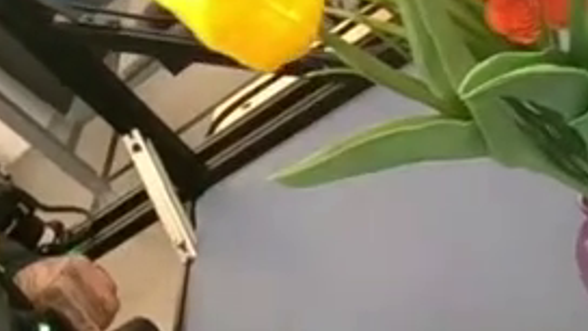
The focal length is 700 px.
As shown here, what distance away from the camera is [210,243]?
0.73 m

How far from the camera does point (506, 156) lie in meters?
0.25

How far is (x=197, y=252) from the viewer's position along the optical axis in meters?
0.74

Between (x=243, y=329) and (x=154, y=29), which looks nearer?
(x=243, y=329)

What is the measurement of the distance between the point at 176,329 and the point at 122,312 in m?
0.11

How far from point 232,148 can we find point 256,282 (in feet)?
0.73

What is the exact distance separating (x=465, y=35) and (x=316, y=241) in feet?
1.33

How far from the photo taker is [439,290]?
0.48m

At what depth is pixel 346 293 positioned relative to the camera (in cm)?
54.5

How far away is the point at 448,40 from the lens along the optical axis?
0.22 metres

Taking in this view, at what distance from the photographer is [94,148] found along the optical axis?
3.30 meters

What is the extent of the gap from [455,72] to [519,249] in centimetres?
27.3

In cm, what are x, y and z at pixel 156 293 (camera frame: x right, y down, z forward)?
(-14.2, 13.4, 73.2)

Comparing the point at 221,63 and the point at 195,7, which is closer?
the point at 195,7

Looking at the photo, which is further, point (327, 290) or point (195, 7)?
point (327, 290)

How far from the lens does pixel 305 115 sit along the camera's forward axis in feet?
2.54

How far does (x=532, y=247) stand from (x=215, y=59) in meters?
0.40

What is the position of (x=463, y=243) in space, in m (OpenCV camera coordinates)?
(0.124, 0.057, 0.499)

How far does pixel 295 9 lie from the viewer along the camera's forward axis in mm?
181

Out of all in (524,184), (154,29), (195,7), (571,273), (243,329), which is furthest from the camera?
(154,29)

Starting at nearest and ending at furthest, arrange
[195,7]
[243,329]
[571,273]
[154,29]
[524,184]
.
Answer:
[195,7]
[571,273]
[524,184]
[243,329]
[154,29]

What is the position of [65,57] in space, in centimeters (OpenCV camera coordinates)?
(-22.2, -10.4, 72.4)

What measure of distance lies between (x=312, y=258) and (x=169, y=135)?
26.5cm
